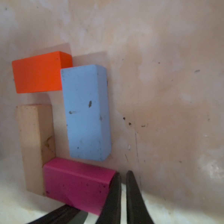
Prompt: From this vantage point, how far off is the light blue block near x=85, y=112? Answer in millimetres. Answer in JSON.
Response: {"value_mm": 86}

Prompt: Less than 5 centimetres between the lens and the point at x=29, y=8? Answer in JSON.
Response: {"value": false}

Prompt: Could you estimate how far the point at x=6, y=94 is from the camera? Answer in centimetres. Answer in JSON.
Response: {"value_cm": 13.6}

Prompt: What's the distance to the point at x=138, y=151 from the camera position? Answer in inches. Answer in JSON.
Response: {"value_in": 3.6}

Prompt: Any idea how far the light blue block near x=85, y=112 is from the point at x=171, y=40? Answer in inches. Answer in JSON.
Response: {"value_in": 2.7}

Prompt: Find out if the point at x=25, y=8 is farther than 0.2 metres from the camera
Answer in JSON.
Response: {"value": false}

